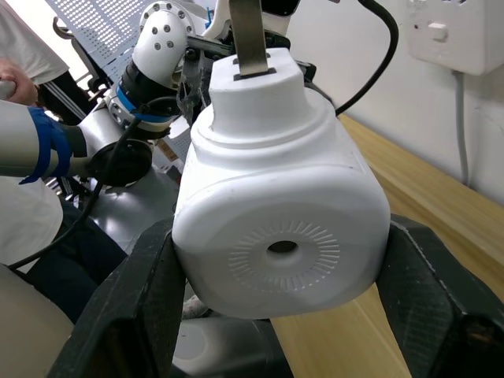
(1) Width of the heater please. Roughly is fine. Spell it out.
Solution: five centimetres
(2) What depth does the camera see the heater at? Roughly is fine. Spell it out.
Solution: seven centimetres
